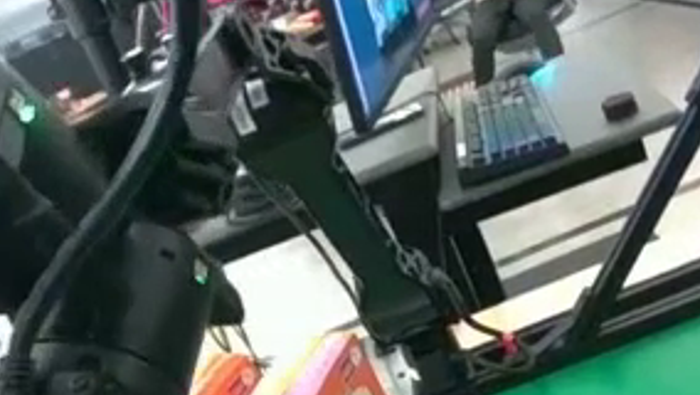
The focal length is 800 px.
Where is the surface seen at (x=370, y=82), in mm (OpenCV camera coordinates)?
(28, -149, 1082)

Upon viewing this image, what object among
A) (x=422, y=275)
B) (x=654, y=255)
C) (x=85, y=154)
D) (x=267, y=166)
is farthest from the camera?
(x=654, y=255)

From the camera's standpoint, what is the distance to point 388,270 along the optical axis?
68.3cm

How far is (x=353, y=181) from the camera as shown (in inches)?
24.00

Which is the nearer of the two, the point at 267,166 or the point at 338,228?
the point at 267,166

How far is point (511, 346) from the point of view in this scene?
77.7cm

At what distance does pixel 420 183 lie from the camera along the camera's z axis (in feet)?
3.752

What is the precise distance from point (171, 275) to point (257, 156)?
0.304m

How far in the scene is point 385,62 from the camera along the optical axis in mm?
1170

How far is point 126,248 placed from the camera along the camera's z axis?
26.4cm

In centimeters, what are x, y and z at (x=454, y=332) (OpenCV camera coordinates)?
(11.3, 14.5, 85.1)

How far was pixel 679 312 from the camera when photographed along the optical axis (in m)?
0.739

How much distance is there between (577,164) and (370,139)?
0.338 metres

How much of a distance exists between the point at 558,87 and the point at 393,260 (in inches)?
32.29

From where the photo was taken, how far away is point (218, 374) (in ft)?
1.297

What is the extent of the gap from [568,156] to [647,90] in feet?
0.655

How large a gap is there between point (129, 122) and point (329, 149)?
0.932ft

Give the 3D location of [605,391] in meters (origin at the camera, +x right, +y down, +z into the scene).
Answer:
(0.227, 0.171, 0.688)

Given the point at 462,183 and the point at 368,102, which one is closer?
the point at 368,102

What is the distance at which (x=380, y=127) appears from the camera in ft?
4.320

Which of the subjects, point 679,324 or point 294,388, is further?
point 679,324

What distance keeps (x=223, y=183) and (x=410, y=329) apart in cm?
44.4

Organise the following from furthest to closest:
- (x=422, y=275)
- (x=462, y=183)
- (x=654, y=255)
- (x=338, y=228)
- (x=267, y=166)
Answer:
(x=462, y=183), (x=654, y=255), (x=422, y=275), (x=338, y=228), (x=267, y=166)
